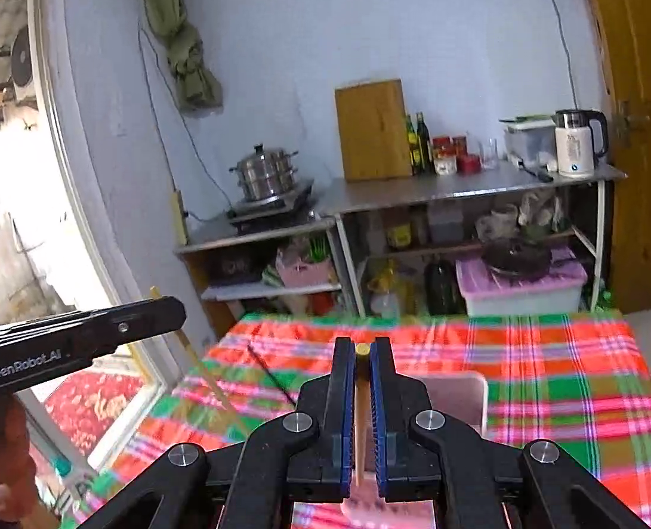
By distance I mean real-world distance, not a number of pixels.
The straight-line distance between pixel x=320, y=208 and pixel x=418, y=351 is 0.924 meters.
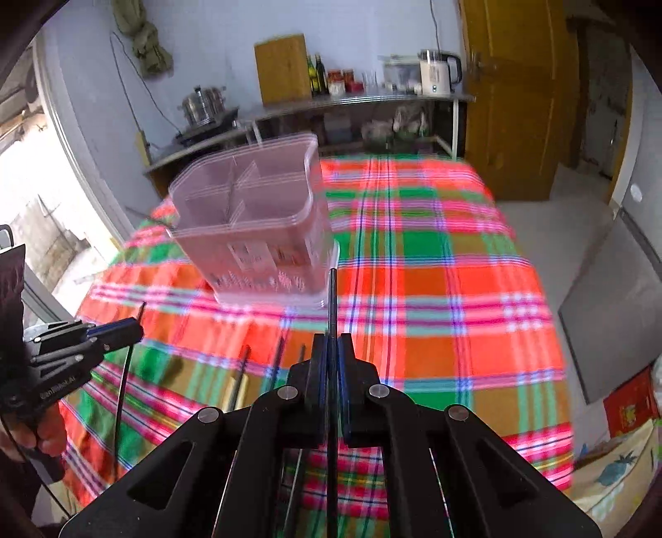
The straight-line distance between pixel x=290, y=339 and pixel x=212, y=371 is 0.089 meters.
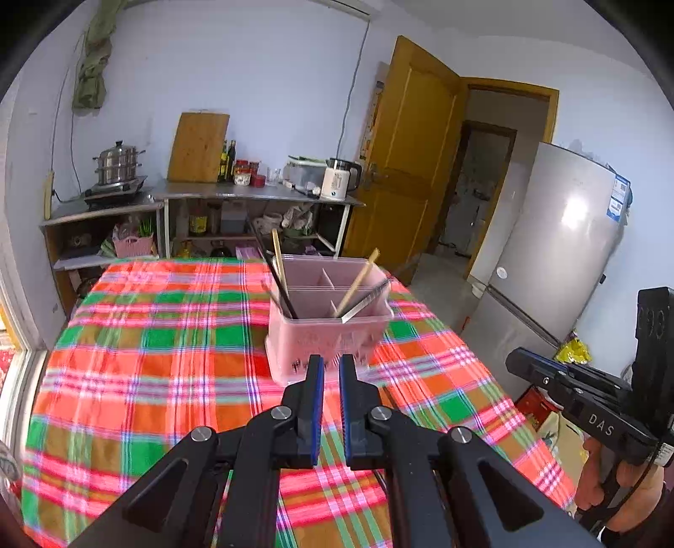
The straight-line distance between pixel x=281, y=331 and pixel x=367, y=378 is 0.160 meters.
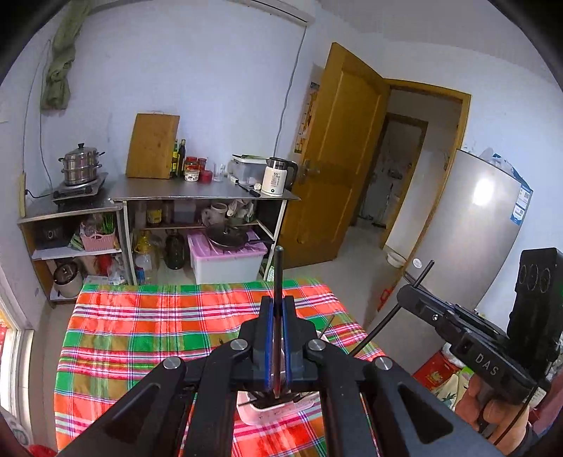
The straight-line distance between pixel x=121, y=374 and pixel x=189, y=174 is 1.273 meters.
